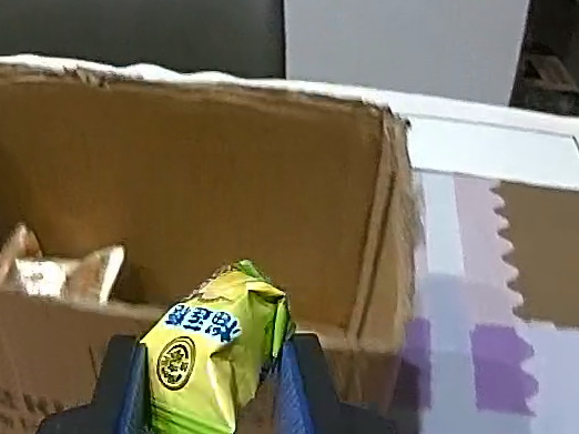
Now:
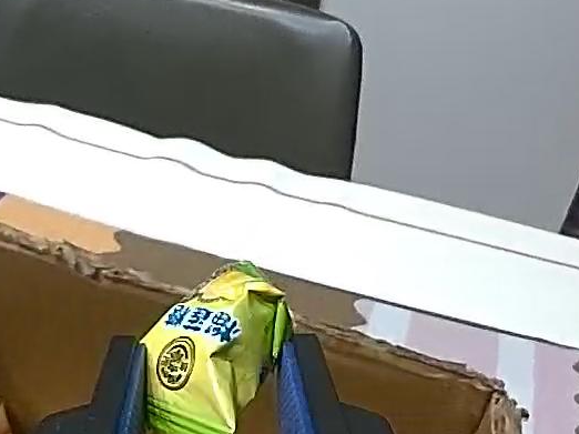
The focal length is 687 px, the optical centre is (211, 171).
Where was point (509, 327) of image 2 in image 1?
[430, 167]
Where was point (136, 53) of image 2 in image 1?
[93, 3]
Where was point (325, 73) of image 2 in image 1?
out of view
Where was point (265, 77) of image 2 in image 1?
[204, 6]
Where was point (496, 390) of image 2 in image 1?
[384, 114]
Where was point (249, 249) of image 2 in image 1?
hidden
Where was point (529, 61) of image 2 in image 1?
out of view
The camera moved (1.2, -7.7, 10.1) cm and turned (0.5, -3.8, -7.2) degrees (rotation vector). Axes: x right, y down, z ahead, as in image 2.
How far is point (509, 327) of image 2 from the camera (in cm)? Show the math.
In image 1: (430, 167)
Lens distortion: too large to triangulate
Estimated depth: about 41.5 cm
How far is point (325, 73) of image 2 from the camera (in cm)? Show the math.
In image 1: out of view, so can't triangulate
Estimated depth: about 56.1 cm
